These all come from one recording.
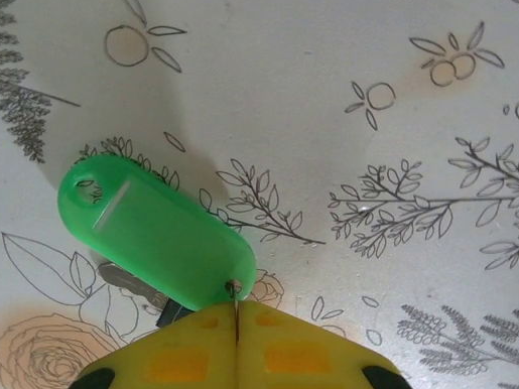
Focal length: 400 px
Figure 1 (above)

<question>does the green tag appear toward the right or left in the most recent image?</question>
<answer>left</answer>
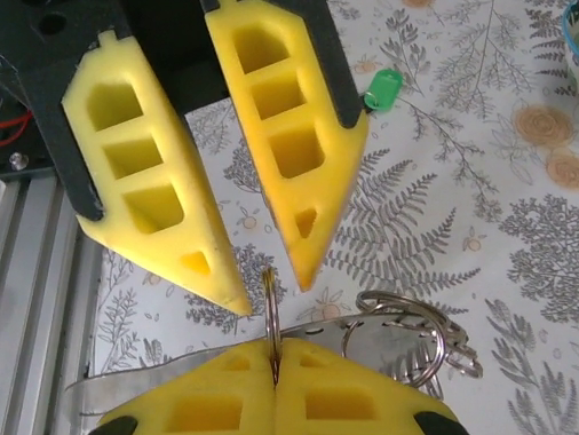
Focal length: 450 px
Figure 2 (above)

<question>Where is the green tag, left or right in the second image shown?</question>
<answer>right</answer>
